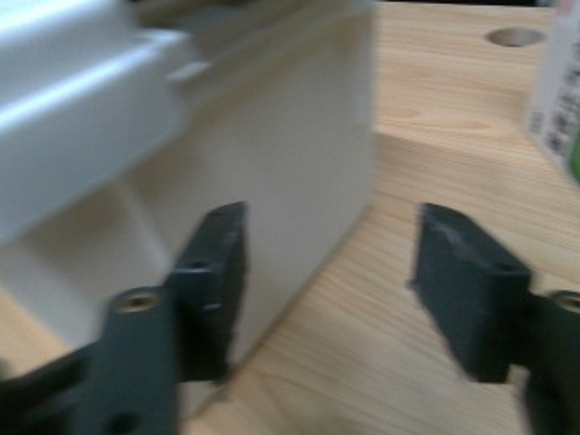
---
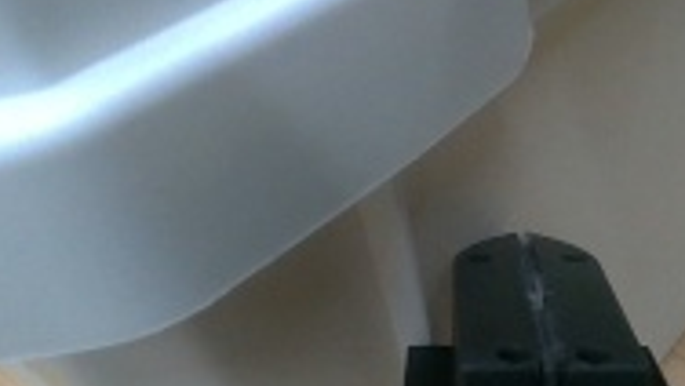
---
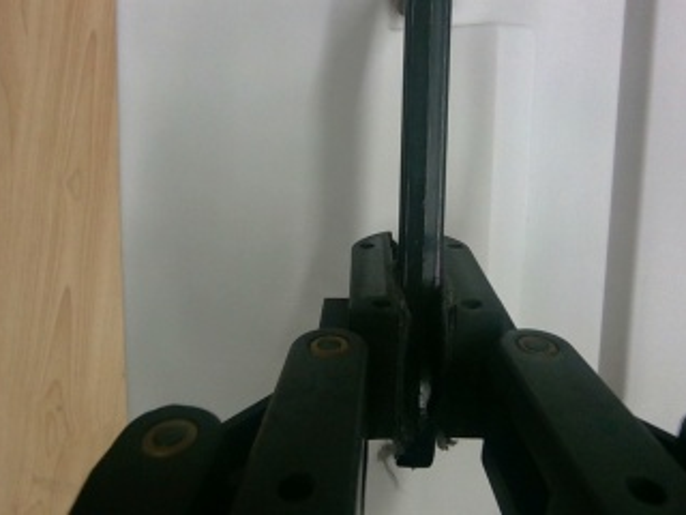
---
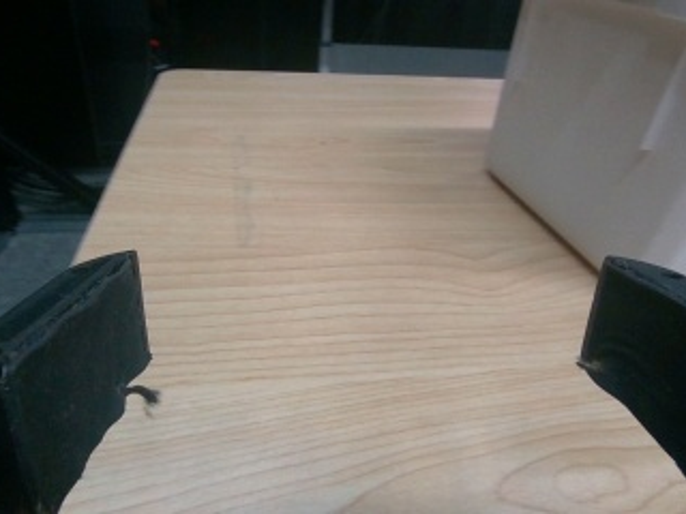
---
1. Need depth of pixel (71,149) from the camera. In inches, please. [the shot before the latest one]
13.0 in
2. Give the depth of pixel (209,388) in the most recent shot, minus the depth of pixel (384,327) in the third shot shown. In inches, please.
3.4 in
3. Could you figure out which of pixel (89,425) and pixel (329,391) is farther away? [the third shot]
pixel (89,425)
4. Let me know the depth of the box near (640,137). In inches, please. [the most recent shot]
8.2 in
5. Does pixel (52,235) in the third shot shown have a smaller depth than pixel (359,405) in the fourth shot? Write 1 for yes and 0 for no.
0
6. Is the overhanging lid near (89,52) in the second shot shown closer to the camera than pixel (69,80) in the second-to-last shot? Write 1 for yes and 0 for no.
1
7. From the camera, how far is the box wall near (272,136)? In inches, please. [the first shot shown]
5.2 in
